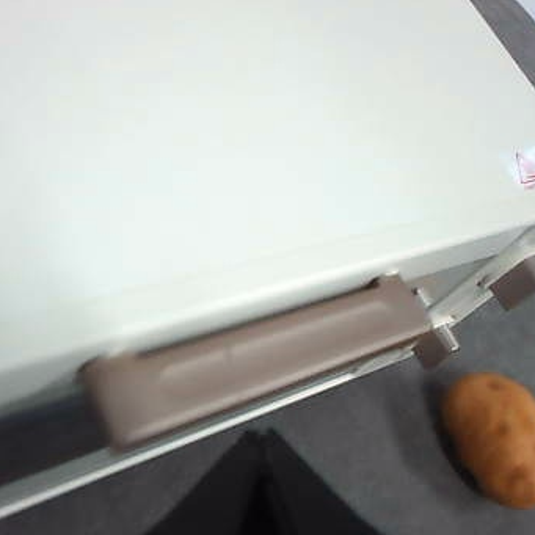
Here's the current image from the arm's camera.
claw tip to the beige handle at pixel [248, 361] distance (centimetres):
11.1
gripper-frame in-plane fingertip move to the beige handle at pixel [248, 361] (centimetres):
0.5 left, 2.7 down
